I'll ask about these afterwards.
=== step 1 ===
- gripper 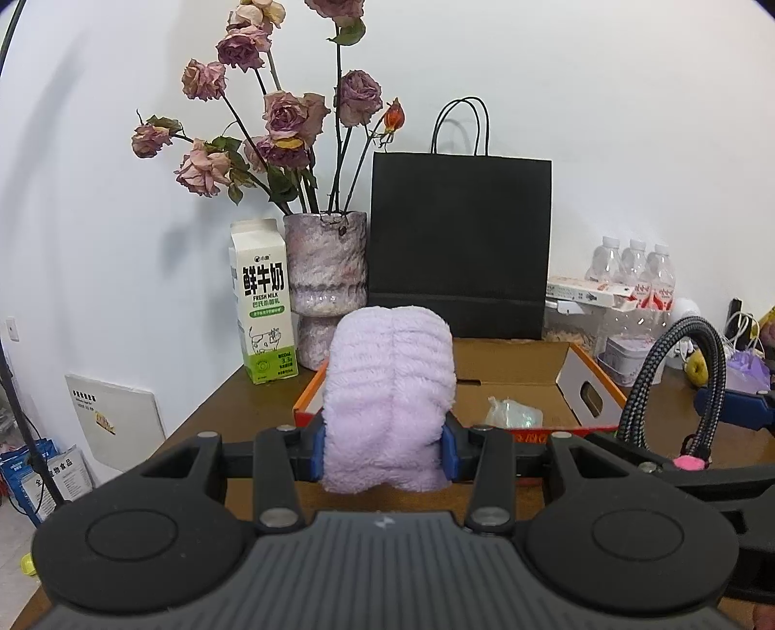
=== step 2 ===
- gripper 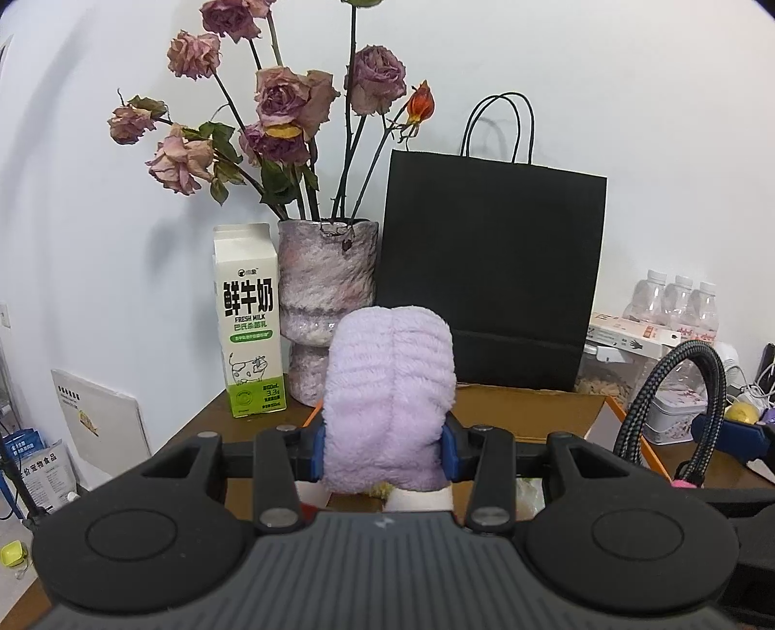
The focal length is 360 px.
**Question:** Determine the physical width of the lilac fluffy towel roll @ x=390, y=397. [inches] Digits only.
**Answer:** 1.9

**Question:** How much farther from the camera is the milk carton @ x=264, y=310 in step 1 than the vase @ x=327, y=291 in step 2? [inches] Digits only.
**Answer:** 3.3

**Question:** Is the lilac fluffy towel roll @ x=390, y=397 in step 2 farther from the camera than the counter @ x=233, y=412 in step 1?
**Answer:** no

